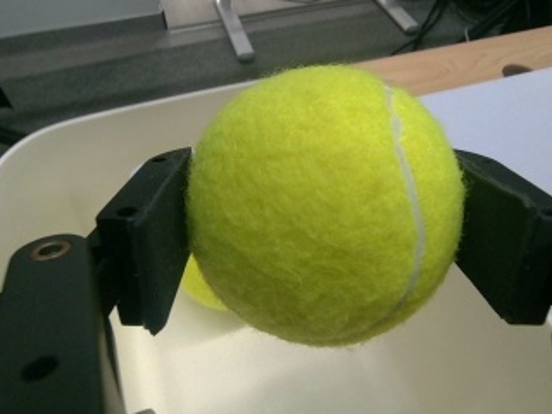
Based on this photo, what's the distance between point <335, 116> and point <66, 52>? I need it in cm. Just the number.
174.5
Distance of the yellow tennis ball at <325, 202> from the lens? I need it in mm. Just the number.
75
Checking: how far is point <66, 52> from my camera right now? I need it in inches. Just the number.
58.7
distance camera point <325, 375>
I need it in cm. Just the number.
24.8
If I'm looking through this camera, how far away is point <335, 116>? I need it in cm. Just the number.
7.8
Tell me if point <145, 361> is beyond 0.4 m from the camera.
No.
